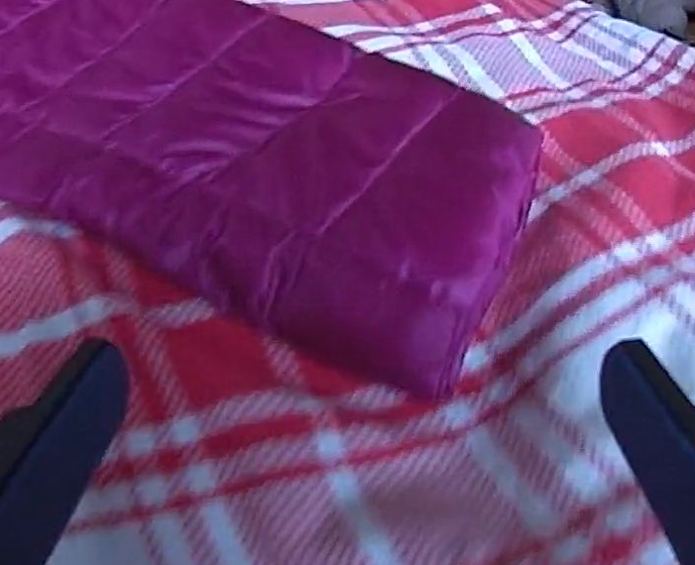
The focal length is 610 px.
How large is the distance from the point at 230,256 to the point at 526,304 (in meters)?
0.09

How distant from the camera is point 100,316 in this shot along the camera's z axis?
0.17 metres

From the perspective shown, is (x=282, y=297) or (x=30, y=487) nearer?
(x=30, y=487)

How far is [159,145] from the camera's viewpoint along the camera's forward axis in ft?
0.62

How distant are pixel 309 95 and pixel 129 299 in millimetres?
94

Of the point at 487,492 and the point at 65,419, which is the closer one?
the point at 65,419

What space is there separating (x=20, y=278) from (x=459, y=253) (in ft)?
0.43

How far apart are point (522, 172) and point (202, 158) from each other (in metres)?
0.10

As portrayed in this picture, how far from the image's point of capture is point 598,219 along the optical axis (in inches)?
7.30

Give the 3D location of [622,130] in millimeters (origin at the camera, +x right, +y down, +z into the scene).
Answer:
(108, -57, 216)

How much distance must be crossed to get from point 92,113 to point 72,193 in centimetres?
3.7

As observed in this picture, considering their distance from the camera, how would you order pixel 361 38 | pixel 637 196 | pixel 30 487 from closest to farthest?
pixel 30 487 → pixel 637 196 → pixel 361 38

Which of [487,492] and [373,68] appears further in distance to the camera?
[373,68]

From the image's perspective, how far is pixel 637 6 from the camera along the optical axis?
47.11 inches

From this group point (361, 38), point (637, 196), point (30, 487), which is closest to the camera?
point (30, 487)

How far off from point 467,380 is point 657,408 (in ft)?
0.27

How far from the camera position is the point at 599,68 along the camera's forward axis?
25.9 centimetres

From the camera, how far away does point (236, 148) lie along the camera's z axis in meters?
0.19

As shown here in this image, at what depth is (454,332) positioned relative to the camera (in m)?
0.15

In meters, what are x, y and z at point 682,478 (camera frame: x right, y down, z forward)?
(0.050, 0.032, 0.079)

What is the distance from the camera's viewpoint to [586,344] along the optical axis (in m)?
0.16

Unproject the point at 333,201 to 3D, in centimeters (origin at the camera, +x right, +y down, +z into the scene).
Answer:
(-0.4, -2.3, 17.2)

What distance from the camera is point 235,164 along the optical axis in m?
0.18
